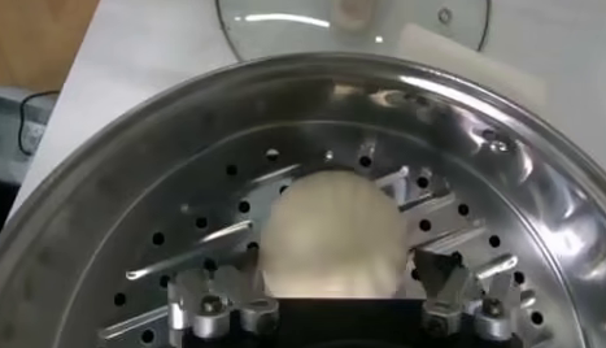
> Give the 3D distance separating point (467, 217) and point (157, 11). Measure in m. Round it. Format: JSON
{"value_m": 0.36}
> Compute the depth of point (290, 0) in camera coordinates. Measure in m. Round it. Format: JSON
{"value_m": 0.43}
> distance camera point (450, 212)
Measure in m. Round it. Format: JSON
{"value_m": 0.25}
